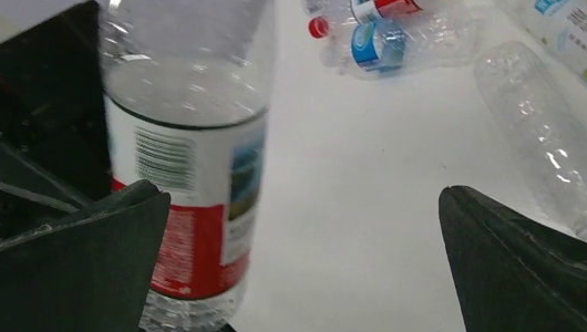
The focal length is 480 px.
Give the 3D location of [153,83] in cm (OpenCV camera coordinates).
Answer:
(-4.9, -2.9, 16.7)

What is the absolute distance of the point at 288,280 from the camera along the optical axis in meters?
0.643

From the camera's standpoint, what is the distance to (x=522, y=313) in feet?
0.303

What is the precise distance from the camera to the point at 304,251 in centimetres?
63.9

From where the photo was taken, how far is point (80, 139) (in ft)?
0.840

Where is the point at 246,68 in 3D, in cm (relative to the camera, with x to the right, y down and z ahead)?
(-1.7, -3.5, 16.9)

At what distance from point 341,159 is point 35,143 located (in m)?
0.441

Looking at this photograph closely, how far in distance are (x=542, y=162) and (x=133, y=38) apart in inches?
15.74

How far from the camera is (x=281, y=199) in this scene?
70.6 cm

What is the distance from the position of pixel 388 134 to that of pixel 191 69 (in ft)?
1.503

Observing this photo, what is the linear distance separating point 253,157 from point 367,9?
0.494m

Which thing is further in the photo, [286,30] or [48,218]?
[286,30]

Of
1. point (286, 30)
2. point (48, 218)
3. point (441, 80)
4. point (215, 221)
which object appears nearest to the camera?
point (215, 221)

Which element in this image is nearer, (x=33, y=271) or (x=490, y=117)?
(x=33, y=271)

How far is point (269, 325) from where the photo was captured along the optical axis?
0.642 m

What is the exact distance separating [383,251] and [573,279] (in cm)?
48.1

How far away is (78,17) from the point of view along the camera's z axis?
0.817 feet

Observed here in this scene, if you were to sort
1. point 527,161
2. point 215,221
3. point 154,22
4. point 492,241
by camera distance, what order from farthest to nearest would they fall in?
1. point 527,161
2. point 215,221
3. point 154,22
4. point 492,241

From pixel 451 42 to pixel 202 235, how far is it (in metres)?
0.473

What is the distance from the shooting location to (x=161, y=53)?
0.164m

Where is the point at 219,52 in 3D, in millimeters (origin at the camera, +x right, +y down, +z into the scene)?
(-25, -40, 165)

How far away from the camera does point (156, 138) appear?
0.557ft

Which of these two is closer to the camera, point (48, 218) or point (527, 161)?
point (48, 218)
